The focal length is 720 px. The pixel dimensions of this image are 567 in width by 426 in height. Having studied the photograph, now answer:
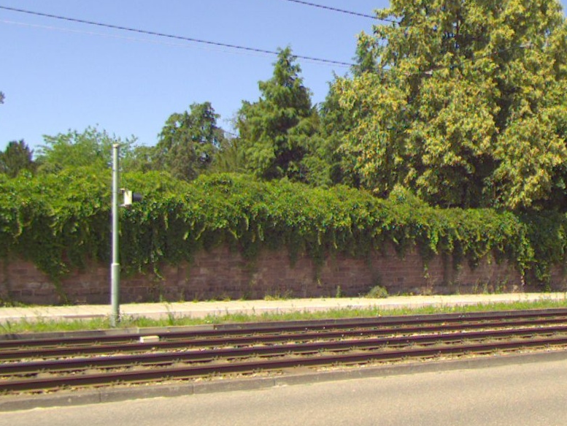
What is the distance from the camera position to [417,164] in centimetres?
2948

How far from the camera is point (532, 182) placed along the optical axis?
85.4 feet

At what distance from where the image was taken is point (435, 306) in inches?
713

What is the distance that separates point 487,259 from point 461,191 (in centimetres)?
373

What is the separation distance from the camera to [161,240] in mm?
20399

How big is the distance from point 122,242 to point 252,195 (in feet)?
13.5

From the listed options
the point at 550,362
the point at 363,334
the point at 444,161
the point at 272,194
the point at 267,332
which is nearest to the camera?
the point at 550,362

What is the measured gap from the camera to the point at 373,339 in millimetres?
12524

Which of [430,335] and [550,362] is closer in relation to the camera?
[550,362]

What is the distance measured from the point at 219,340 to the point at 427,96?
1855 cm

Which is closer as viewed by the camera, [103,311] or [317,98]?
[103,311]

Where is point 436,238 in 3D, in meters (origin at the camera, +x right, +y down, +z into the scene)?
(5.38, 0.85, 24.77)

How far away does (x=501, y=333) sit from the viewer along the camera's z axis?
1354 cm

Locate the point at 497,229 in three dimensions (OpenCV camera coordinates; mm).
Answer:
(7955, 565, 26103)

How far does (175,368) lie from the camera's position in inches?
370

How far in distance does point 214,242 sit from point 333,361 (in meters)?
11.9

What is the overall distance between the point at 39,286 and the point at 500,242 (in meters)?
16.2

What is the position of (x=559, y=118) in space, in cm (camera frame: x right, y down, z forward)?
(1119, -370, 2842)

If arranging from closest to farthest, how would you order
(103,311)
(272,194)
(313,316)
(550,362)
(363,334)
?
(550,362) < (363,334) < (103,311) < (313,316) < (272,194)

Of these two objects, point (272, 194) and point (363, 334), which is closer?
point (363, 334)

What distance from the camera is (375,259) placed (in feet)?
78.6

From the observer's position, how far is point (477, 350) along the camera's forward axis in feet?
33.1

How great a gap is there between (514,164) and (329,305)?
498 inches
